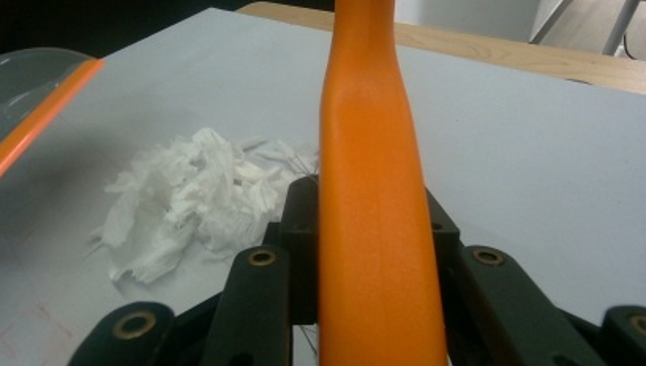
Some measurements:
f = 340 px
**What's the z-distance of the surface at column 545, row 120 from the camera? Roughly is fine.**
roughly 27cm

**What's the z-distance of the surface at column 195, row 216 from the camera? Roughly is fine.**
roughly 22cm

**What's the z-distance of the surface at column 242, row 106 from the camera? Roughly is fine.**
roughly 34cm

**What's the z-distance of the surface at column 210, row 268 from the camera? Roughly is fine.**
roughly 21cm

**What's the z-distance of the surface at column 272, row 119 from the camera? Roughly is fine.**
roughly 32cm

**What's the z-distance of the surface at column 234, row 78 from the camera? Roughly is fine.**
roughly 39cm

